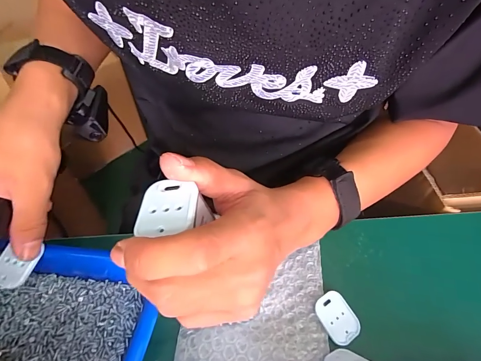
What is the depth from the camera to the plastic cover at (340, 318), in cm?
26.4
